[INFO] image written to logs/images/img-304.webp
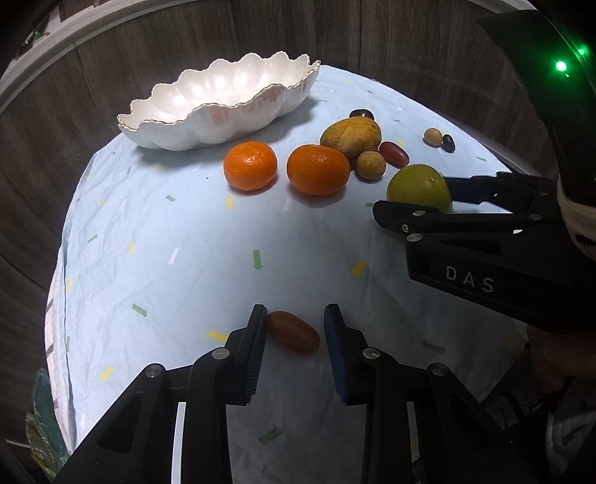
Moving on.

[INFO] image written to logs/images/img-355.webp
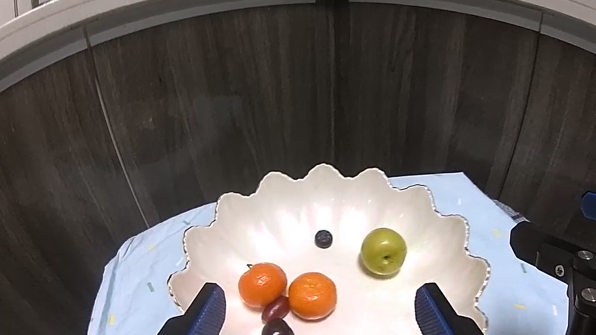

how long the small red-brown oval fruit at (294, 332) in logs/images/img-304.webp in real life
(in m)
0.030m
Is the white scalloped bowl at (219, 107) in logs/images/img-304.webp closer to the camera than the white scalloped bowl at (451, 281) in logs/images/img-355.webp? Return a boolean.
true
